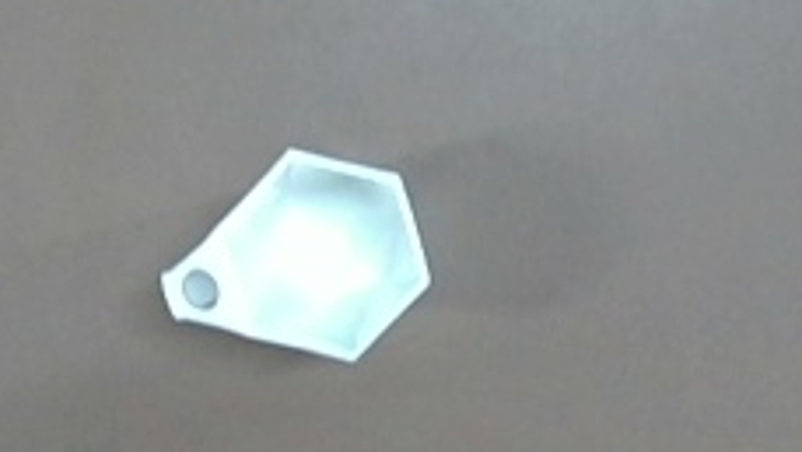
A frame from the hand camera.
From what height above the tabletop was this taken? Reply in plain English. It's 62.9 centimeters up.
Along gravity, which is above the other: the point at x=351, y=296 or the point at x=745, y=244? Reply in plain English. It's the point at x=351, y=296.
